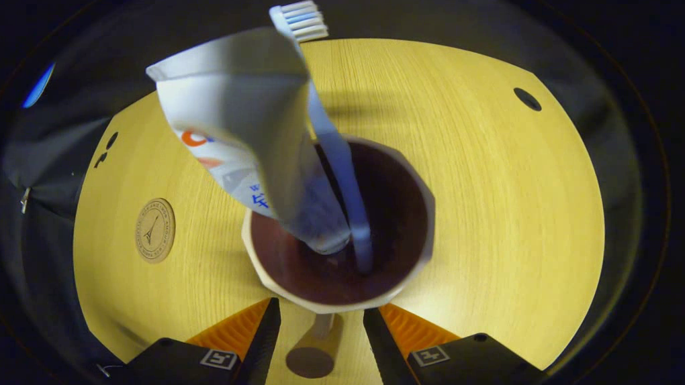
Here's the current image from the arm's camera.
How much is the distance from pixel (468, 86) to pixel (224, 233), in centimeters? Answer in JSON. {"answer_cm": 36.2}
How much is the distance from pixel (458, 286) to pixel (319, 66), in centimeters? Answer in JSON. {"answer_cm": 32.9}
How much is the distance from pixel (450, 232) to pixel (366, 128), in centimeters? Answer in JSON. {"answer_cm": 13.7}
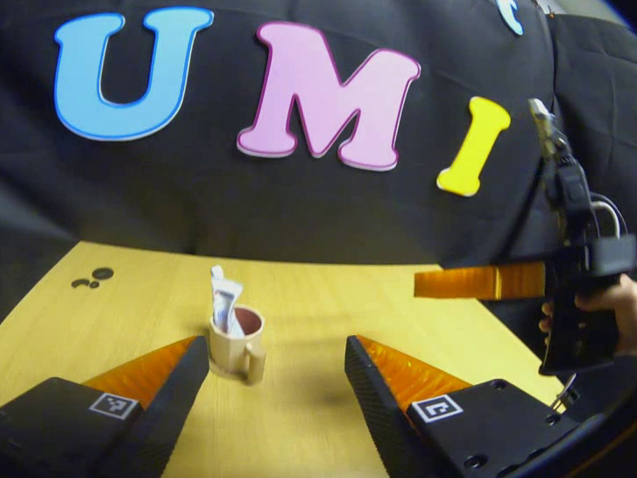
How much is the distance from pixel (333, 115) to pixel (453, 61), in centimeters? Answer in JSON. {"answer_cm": 35.6}
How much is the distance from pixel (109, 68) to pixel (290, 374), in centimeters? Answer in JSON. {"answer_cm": 69.9}
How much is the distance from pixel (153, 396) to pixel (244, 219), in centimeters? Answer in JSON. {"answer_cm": 55.2}
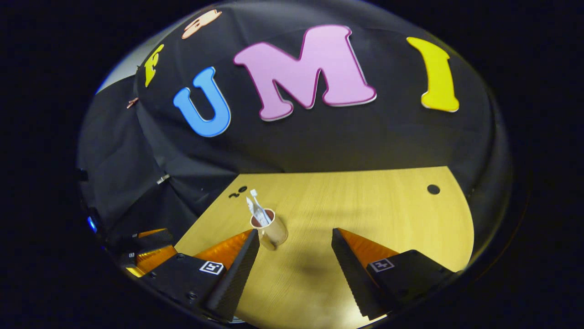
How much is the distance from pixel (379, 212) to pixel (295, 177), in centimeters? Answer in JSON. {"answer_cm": 41.5}
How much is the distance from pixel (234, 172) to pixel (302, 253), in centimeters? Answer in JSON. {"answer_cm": 64.9}
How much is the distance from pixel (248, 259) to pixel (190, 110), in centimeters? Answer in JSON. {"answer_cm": 66.9}
